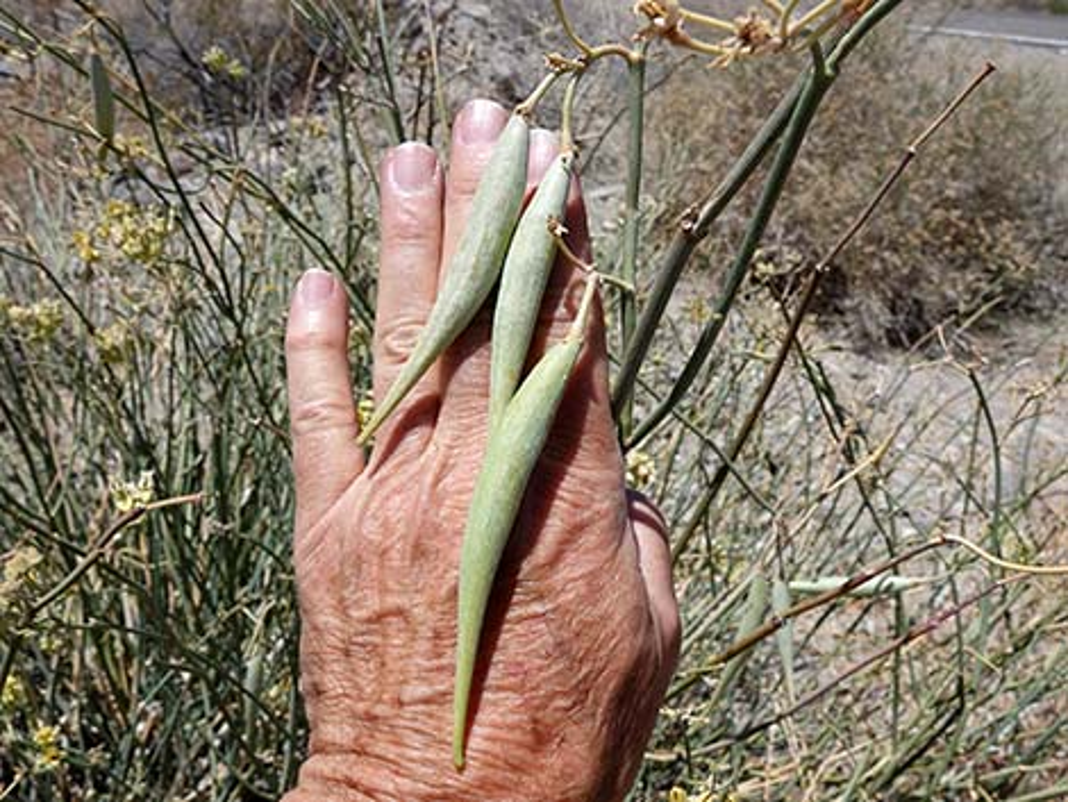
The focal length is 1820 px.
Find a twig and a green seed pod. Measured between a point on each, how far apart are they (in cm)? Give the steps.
Twig: pixel (803, 312), depth ≈ 56.0 cm
Green seed pod: pixel (503, 503), depth ≈ 46.8 cm
Offset across the image ≈ 10.6 cm
Depth offset = 56.0 - 46.8 = 9.2 cm
Distance = sqrt(offset across the image^2 + depth offset^2) = sqrt(10.6^2 + 9.2^2) = 14.0 cm
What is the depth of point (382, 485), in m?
0.526
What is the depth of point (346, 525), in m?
0.531
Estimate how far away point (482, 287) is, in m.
0.481
